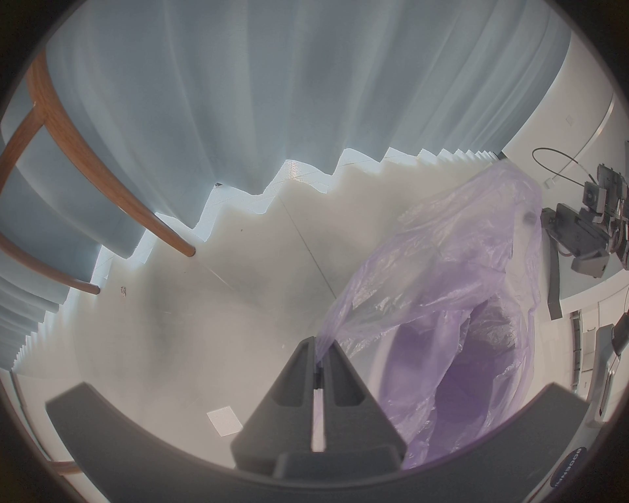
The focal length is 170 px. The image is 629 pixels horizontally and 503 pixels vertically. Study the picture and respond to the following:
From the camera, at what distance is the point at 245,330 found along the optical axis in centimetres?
30.5

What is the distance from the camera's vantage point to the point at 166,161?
0.205 m

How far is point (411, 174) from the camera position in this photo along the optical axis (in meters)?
0.568

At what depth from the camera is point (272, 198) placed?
0.436m

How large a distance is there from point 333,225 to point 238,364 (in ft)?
1.232

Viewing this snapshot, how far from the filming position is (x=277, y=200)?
0.434 meters

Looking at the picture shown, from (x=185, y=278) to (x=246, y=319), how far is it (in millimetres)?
172

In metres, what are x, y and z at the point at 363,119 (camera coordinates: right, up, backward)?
(0.142, 0.383, -0.404)

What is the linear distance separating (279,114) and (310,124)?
0.090 metres

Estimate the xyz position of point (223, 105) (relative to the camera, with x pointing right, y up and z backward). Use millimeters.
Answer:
(-142, 230, -195)

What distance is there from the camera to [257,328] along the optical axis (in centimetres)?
30.9

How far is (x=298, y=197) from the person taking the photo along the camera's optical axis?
17.58 inches

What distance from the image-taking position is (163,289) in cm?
30.6

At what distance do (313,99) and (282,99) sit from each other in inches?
2.93

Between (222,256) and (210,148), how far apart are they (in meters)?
0.233

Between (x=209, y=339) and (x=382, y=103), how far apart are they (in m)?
0.703

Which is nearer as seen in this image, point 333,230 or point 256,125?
point 256,125

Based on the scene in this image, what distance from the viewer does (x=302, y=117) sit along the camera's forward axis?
0.319 m

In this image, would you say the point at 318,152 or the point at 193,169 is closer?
the point at 193,169

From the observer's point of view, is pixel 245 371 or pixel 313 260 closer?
pixel 245 371

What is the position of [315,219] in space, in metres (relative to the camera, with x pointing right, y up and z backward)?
(0.004, 0.083, -0.425)
